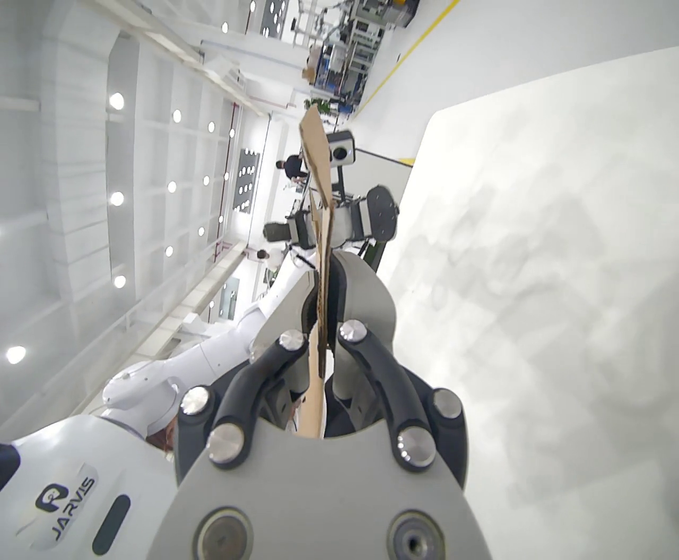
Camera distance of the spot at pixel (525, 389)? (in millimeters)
The depth is 227 mm.
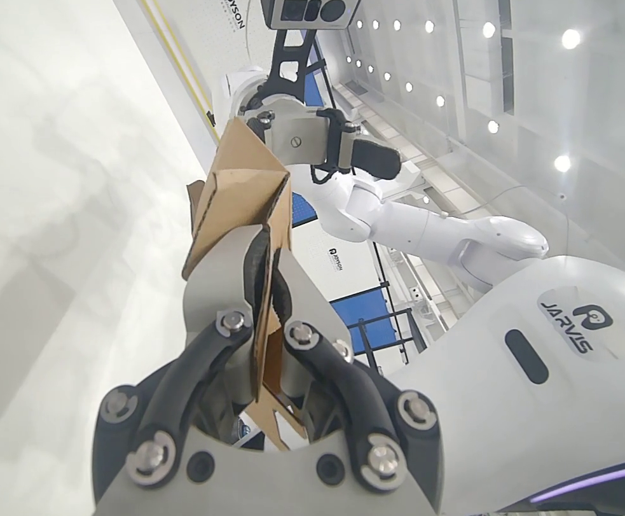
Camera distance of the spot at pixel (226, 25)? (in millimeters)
The depth is 2364 mm.
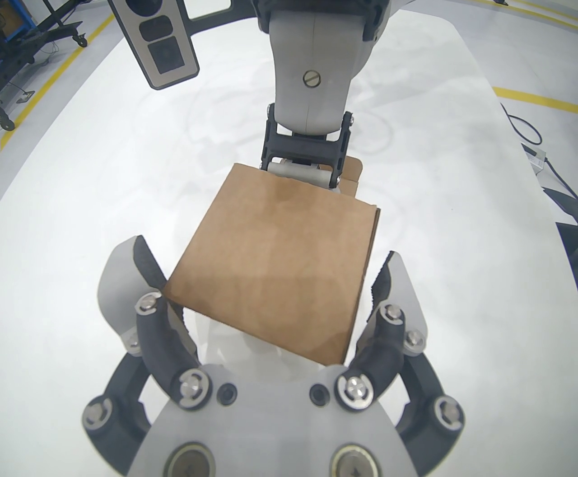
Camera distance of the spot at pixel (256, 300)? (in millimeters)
The depth is 90 mm.
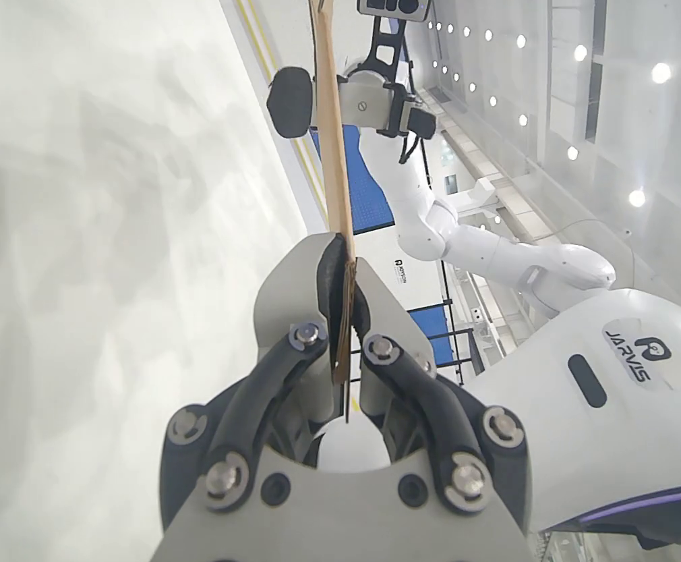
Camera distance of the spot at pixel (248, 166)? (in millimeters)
The depth is 521 mm.
